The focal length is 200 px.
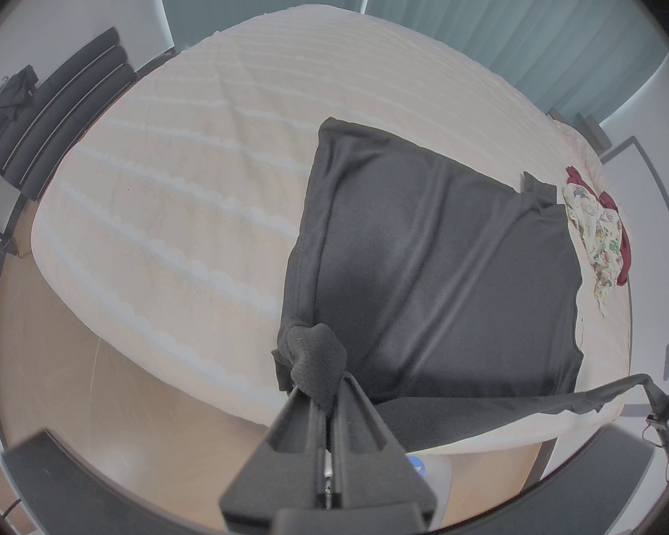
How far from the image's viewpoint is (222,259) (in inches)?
7.20

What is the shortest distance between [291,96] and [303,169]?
164mm

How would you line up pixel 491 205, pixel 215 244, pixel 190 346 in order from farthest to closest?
1. pixel 491 205
2. pixel 215 244
3. pixel 190 346

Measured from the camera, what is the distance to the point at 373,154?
24.1 cm

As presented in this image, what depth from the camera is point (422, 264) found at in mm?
211

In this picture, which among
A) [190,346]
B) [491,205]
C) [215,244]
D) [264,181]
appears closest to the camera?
[190,346]

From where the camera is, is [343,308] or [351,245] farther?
[351,245]

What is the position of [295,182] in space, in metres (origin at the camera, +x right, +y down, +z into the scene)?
(-0.044, -0.096, 0.219)

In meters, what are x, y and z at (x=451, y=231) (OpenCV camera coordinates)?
(0.147, -0.045, 0.233)

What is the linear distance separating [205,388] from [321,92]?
1.440 ft

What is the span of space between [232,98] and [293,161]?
0.18 meters

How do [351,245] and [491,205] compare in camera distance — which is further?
[491,205]

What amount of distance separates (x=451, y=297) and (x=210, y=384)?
10.30 inches

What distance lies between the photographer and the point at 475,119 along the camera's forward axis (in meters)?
0.35

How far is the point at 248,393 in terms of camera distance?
0.16m

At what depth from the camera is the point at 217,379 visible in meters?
0.15

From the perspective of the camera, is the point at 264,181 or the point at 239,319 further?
the point at 264,181

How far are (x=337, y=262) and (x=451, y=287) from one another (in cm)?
13.1

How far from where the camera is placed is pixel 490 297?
0.716ft

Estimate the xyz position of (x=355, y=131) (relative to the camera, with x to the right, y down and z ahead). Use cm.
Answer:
(2.8, -17.6, 23.4)

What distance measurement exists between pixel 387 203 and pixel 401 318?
0.13 m

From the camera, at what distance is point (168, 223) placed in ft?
0.59

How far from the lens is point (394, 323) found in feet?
0.61
